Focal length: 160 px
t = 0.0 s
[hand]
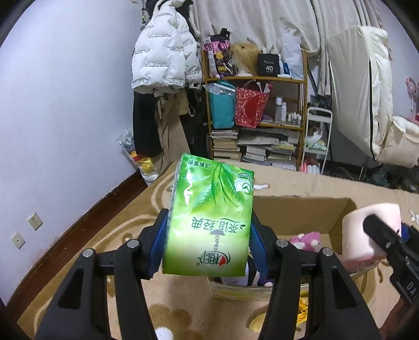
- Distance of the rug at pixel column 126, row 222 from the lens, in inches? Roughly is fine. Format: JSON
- {"estimate_in": 15}
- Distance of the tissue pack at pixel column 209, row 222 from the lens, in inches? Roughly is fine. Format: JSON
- {"estimate_in": 3}
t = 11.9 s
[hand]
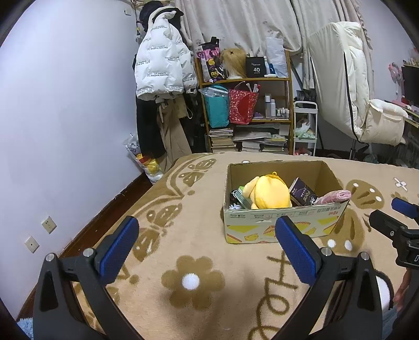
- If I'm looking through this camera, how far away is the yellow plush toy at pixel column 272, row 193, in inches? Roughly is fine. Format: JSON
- {"estimate_in": 10}
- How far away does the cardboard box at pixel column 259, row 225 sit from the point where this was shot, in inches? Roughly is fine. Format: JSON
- {"estimate_in": 10}
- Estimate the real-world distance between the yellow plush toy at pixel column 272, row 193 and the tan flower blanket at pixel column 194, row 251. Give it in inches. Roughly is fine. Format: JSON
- {"estimate_in": 8}
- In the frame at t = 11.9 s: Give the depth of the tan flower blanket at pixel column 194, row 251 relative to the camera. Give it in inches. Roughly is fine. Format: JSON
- {"estimate_in": 12}
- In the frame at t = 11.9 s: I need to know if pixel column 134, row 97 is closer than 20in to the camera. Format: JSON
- {"estimate": false}
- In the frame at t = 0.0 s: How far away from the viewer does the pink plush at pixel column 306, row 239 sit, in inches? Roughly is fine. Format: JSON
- {"estimate_in": 9}
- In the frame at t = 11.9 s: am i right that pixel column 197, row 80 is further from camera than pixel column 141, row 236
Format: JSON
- {"estimate": true}
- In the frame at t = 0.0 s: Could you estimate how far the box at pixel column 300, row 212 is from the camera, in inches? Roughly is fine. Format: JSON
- {"estimate_in": 10}
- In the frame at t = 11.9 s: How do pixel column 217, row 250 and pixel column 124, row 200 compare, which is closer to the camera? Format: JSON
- {"estimate": "pixel column 217, row 250"}
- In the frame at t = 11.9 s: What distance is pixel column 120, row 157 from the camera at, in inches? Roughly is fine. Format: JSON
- {"estimate_in": 46}
